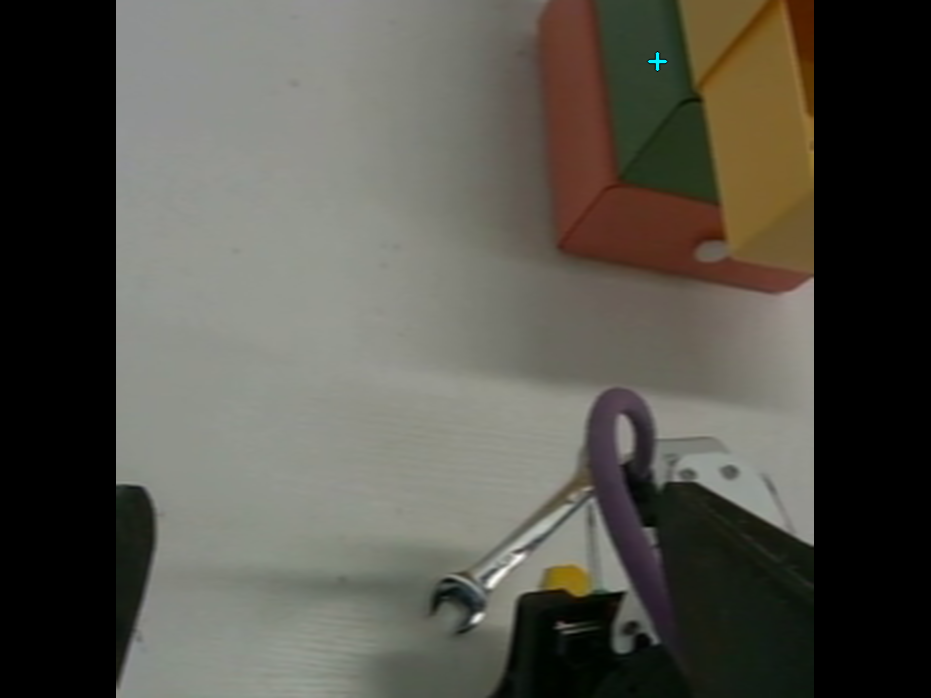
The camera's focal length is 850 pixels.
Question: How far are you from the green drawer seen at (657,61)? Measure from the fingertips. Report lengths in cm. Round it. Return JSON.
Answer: {"value_cm": 37}

